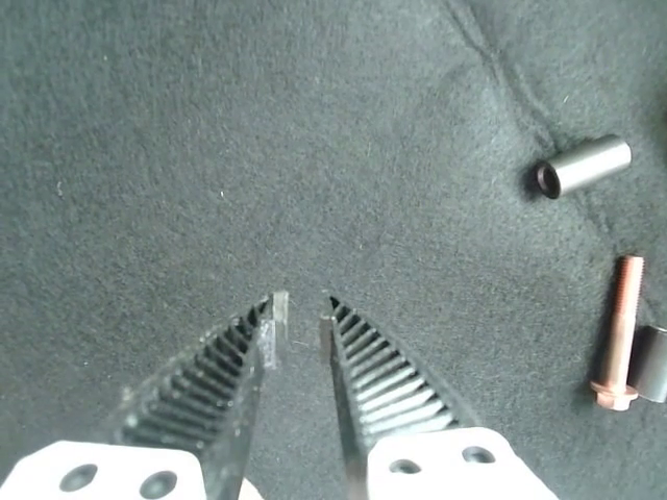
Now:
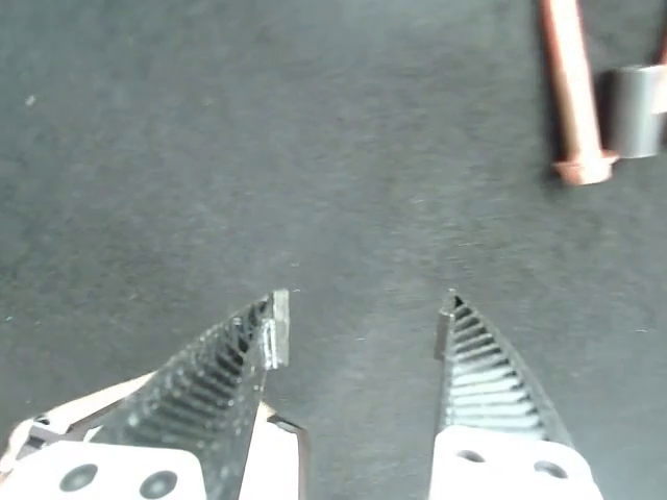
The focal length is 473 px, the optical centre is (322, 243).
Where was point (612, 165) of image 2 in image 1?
[632, 400]
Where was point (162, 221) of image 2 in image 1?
hidden
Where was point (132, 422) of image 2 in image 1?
on the gripper
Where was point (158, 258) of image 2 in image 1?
hidden
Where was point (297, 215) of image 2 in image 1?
hidden
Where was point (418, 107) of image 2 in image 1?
[507, 303]
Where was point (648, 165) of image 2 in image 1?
[653, 407]
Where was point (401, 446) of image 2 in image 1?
out of view
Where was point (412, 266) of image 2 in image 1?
hidden
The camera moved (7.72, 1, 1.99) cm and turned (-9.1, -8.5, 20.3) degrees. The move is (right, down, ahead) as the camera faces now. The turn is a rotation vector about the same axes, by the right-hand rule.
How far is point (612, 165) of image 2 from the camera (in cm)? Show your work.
Same point in image 1: (632, 400)
Lens distortion: small
Corrected for the turn = (632, 400) rotated by (9.1, 8.5, -20.3) degrees = (761, 196)
Disparity in x = 761 − 612 = 149 px
Pixels from centre = 761 − 322 = 439 px
Depth = (focal length × move right − pixels from centre × move ahead) / disparity = (473 × 7.72 − 439 × 1.99) / 149 = (3651.56 − 873.61) / 149 = 2777.95 / 149 = 18.6 cm
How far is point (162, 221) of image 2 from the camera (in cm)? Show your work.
Same point in image 1: hidden, so can't triangulate
Estimated depth ≈ 19.3 cm
